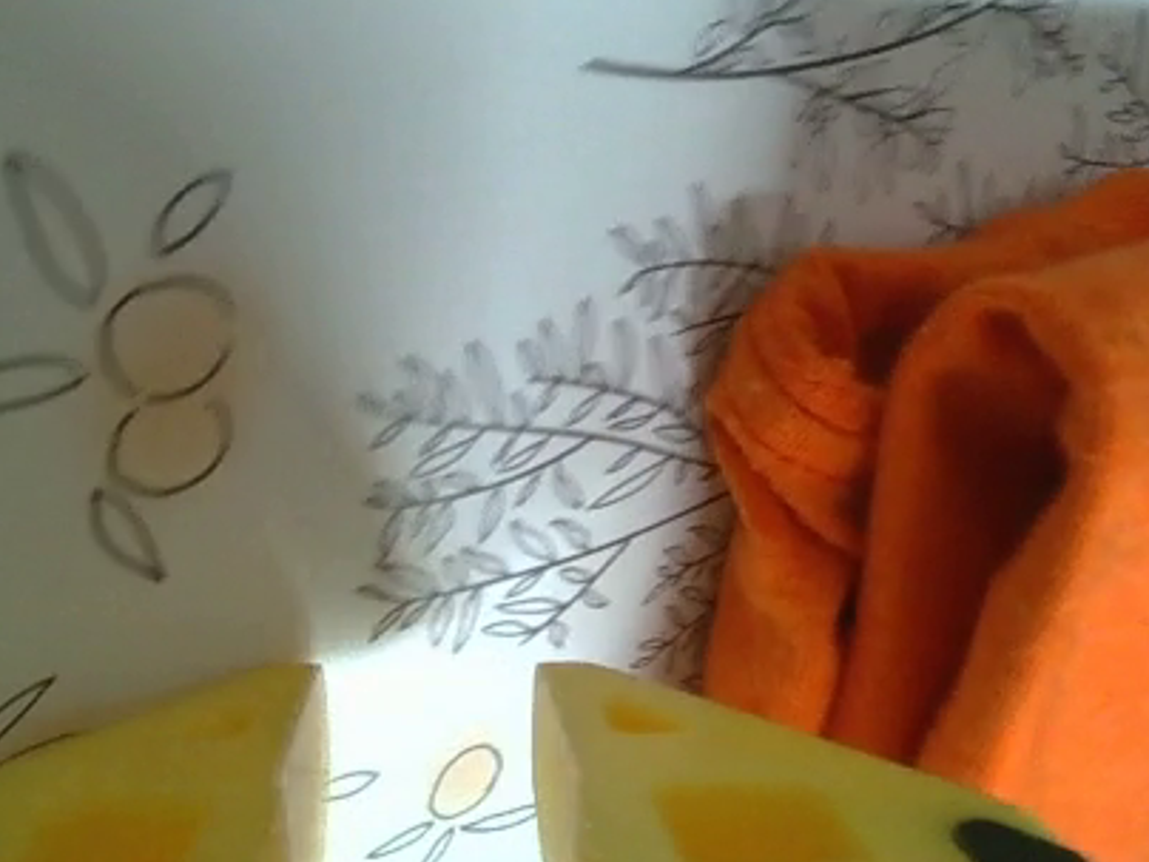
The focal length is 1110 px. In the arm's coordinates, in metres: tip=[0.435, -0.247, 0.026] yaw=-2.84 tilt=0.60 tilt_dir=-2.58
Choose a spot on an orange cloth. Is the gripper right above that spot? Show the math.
Orange cloth: pixel (1016, 448)
Spot straight below the gripper: (392, 674)
Offset right in the image ~ 0.046 m
Offset up in the image ~ 0.020 m
Image right, in the arm's axes = (cos(yaw), sin(yaw)) = (cos(-2.84), sin(-2.84)) = (-0.955, -0.297)
Image up, in the arm's axes = (-sin(yaw), cos(yaw)) = (0.297, -0.955)
Move = offset right * image right + offset up * image up = 0.046 * (-0.955, -0.297) + 0.020 * (0.297, -0.955) = (-0.038, -0.033) m
Goal = tip + move = (0.435, -0.247) + (-0.038, -0.033) = (0.397, -0.280) m
Length of the move = sqrt((-0.038)**2 + (-0.033)**2) = 0.050 m
Lined up (within 0.02 m)? 0.050 >= 0.02, so no
